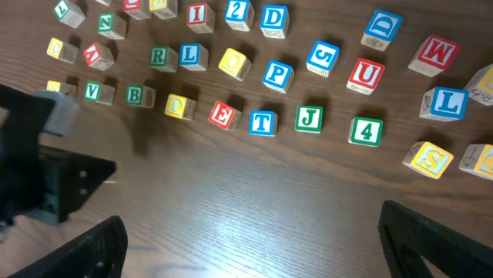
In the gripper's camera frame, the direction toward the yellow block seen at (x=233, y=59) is up.
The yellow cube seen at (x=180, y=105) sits 28 centimeters from the gripper's fingertips.
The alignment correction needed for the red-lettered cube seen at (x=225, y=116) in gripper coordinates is 3 centimeters to the left and 4 centimeters down.
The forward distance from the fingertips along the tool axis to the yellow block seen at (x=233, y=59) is 27 centimeters.
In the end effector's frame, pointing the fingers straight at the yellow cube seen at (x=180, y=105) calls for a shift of 9 centimeters to the left and 3 centimeters down.
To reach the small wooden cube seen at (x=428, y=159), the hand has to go right.
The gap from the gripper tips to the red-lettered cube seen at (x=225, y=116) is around 24 centimeters.
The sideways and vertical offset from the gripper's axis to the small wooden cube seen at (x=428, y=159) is 19 centimeters to the right and 6 centimeters down.
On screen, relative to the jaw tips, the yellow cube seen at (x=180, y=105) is higher.
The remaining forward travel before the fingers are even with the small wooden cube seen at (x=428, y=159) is 16 centimeters.
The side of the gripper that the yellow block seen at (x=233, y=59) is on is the left.
